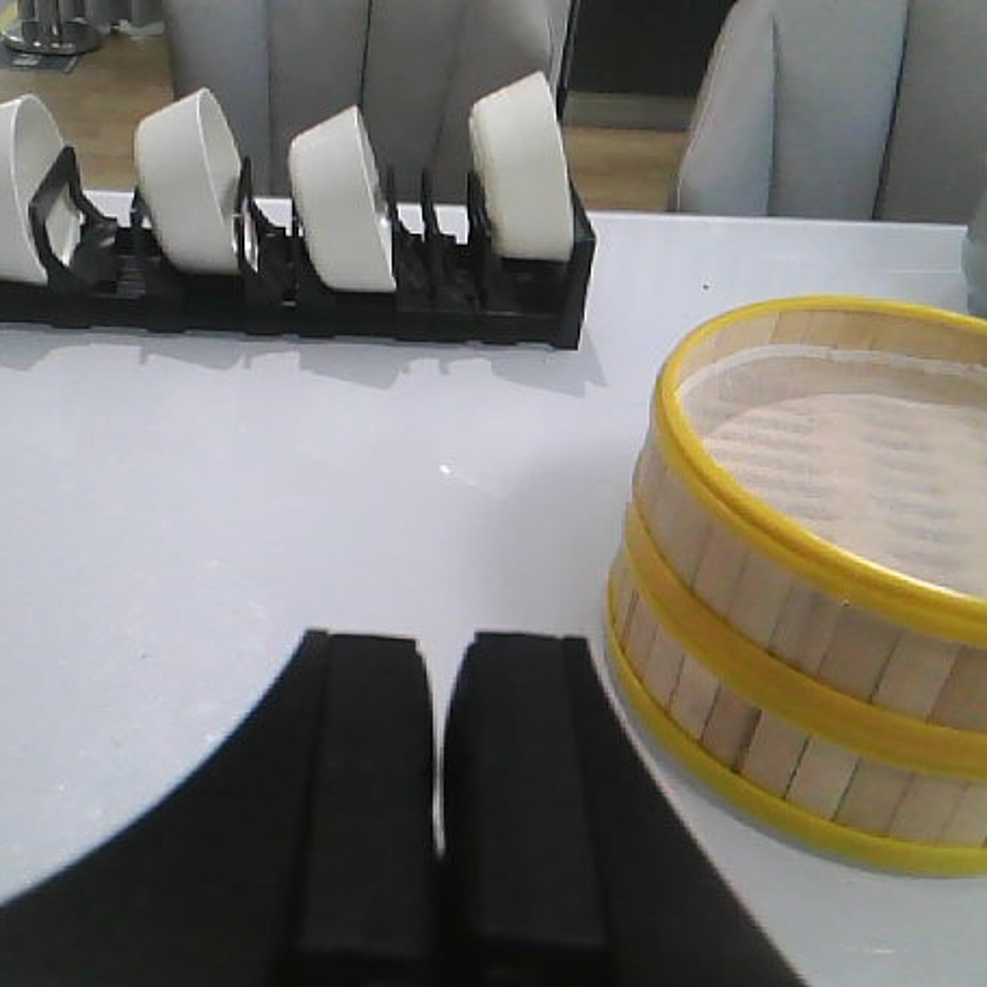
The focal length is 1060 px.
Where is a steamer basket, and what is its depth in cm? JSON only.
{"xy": [869, 589], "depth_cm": 33.3}
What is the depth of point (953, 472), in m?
0.45
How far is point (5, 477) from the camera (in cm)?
54.3
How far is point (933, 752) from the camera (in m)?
0.36
